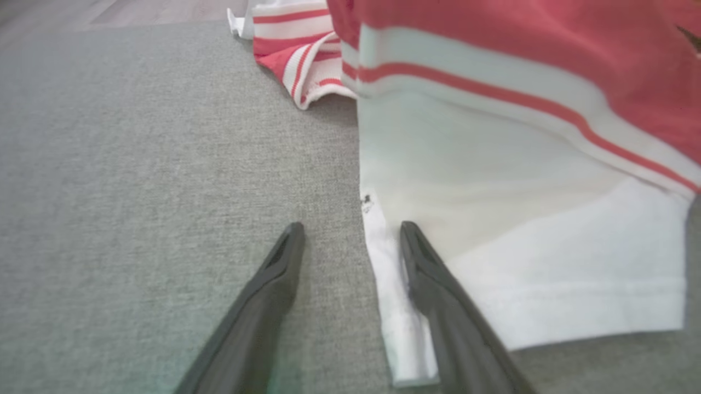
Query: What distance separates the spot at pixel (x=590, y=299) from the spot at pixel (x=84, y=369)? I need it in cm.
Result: I'd say 15.9 cm.
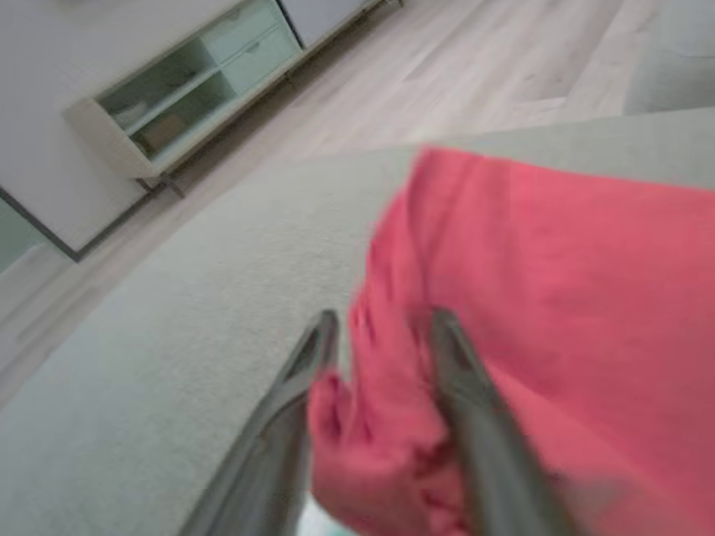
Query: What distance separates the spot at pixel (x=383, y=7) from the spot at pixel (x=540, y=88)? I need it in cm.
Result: I'd say 227.8 cm.
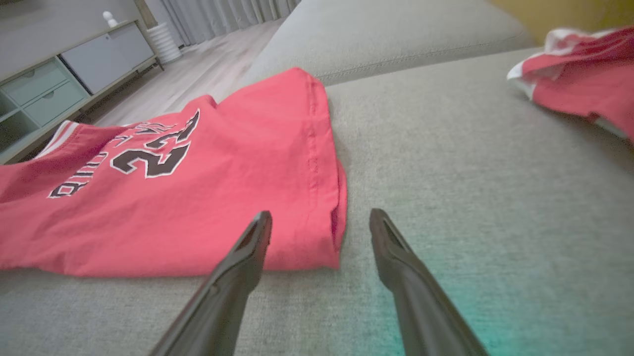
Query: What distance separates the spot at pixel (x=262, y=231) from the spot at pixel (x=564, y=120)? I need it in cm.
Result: I'd say 19.5 cm.
